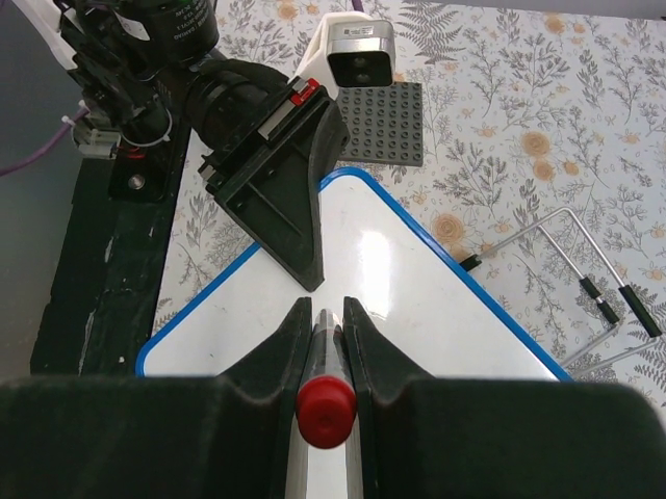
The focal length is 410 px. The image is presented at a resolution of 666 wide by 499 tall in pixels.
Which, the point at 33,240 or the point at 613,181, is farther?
the point at 613,181

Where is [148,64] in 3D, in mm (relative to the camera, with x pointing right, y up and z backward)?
(-132, 135, -288)

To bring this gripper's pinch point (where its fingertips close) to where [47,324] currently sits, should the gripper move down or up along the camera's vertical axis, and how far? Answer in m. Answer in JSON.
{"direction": "down", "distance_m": 0.060}

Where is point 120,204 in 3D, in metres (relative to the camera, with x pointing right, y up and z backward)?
(-0.261, 0.061, -0.498)

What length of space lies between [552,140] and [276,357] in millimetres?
582

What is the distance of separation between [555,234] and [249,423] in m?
0.55

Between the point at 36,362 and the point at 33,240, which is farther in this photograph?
the point at 33,240

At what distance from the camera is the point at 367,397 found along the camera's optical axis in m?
0.07

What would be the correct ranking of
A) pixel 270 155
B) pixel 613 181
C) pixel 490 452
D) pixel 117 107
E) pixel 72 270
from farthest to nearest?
pixel 613 181, pixel 72 270, pixel 117 107, pixel 270 155, pixel 490 452

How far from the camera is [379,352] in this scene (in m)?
0.10

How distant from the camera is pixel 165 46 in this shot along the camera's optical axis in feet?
0.83

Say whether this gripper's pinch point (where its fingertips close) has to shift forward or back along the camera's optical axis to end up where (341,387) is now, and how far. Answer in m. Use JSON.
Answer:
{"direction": "back", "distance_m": 0.079}

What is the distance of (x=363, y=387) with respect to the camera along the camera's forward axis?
2.93 inches

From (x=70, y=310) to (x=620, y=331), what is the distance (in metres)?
0.63

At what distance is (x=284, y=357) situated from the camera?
0.09m

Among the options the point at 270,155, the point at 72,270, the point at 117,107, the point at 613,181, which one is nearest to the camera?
the point at 270,155

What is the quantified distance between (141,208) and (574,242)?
538 mm

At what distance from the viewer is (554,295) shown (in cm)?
48.2

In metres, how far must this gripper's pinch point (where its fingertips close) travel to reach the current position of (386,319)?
0.09

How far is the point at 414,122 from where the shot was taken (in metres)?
0.54

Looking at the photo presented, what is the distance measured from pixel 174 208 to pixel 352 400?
0.48 meters

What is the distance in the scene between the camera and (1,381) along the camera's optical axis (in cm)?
43.0

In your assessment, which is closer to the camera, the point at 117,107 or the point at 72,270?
the point at 117,107

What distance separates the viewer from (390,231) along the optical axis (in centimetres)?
24.8

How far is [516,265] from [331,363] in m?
0.46

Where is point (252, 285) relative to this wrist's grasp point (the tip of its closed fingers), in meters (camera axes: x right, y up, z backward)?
(-0.051, -0.001, -0.117)

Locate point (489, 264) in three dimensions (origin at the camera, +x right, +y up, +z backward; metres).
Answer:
(0.188, -0.013, -0.491)
